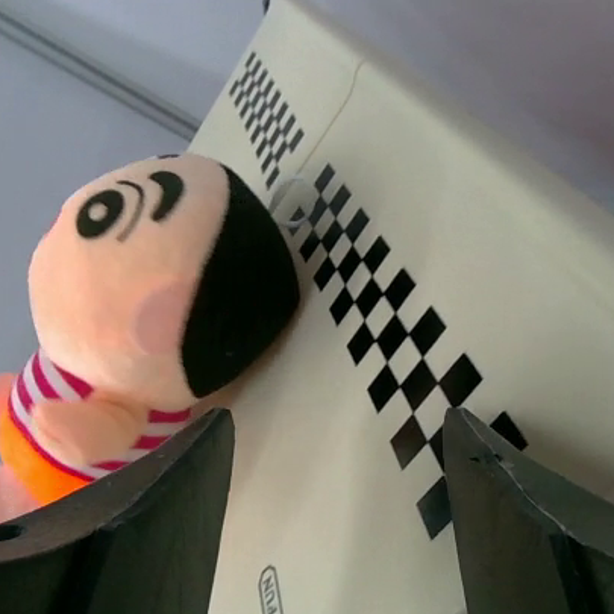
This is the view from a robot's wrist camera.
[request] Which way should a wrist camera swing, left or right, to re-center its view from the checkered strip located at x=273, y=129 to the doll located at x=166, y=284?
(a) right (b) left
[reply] (b)
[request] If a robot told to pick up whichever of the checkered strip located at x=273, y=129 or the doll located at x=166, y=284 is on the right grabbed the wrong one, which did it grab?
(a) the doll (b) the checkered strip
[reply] (a)
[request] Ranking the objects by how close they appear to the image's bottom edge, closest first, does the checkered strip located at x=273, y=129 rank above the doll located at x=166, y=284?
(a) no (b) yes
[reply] (a)
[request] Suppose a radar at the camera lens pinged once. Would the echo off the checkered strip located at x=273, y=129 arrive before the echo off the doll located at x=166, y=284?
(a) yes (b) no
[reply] (b)
